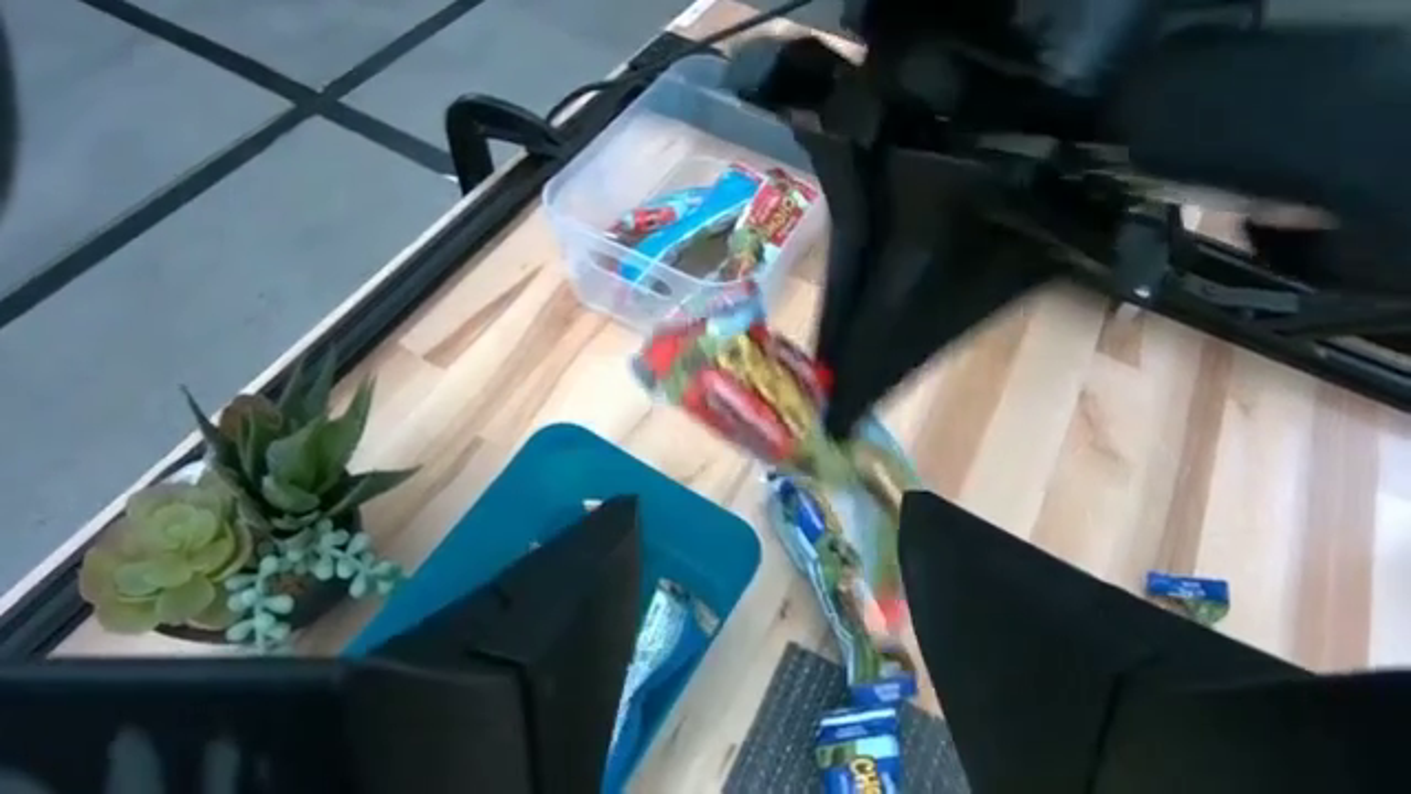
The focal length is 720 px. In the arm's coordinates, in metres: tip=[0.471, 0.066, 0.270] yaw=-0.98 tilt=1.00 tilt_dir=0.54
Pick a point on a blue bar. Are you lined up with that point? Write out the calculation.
Blue bar: pixel (658, 631)
Spot straight below the gripper: below the image
Offset right in the image ≈ -0.016 m
Offset up in the image ≈ 0.067 m
Image right, in the arm's axes = (cos(yaw), sin(yaw)) = (cos(-0.98), sin(-0.98)) = (0.557, -0.830)
Image up, in the arm's axes = (-sin(yaw), cos(yaw)) = (0.830, 0.557)
Move = offset right × image right + offset up × image up = -0.016 × (0.557, -0.830) + 0.067 × (0.830, 0.557) = (0.047, 0.051) m
New position = tip + move = (0.471, 0.066) + (0.047, 0.051) = (0.518, 0.117) m
Length of the move = √(0.047² + 0.051²) = 0.069 m
Lined up (within 0.02 m)? 0.069 ≥ 0.02, so no
